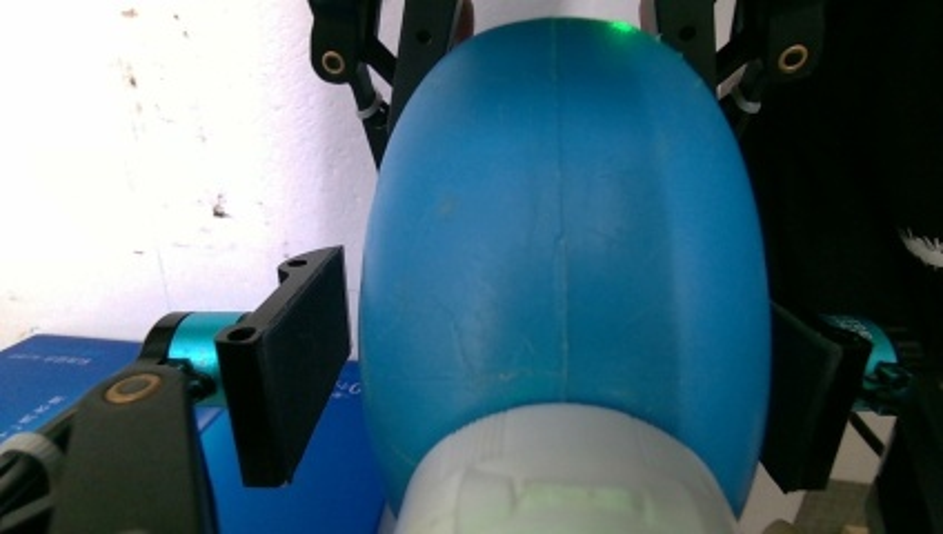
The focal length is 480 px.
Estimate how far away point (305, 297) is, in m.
0.088
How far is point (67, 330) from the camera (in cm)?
29.6
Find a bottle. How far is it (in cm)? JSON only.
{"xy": [563, 290], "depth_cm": 5.5}
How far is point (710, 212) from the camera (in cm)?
5.8
